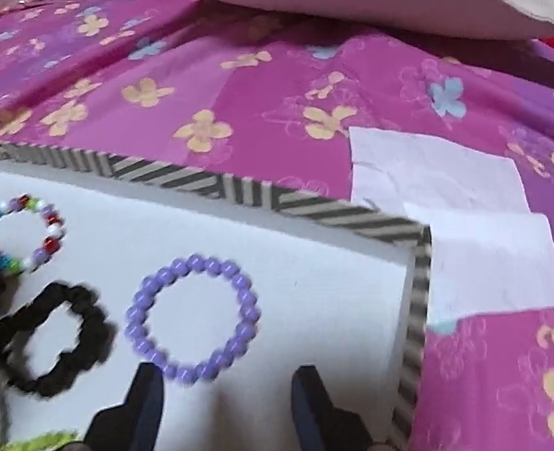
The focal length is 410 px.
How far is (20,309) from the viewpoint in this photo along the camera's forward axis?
0.631 ft

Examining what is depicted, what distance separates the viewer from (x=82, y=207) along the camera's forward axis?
0.811 ft

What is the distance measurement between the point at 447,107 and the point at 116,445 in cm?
32.8

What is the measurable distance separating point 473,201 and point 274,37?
9.88 inches

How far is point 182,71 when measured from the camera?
339 millimetres

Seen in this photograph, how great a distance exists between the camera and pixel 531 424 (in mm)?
163

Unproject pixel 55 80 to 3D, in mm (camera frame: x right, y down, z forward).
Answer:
(-208, -147, 339)

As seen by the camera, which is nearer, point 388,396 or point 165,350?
point 388,396

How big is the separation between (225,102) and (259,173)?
82mm

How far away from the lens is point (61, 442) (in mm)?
153

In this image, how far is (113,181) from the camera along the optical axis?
9.50 inches

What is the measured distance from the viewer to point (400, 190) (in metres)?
0.248

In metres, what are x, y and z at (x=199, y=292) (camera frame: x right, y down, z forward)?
(-0.041, 0.035, 0.210)

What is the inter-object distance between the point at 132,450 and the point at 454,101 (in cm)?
33.2

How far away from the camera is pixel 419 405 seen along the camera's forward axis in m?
0.172

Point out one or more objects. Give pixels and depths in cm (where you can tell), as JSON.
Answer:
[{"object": "black scrunchie", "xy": [94, 324], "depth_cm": 18.6}, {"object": "multicoloured bead bracelet", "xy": [54, 233]}, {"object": "purple bead bracelet", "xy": [141, 311]}]

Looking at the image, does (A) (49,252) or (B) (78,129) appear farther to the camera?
(B) (78,129)

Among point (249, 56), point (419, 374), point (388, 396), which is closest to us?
point (419, 374)
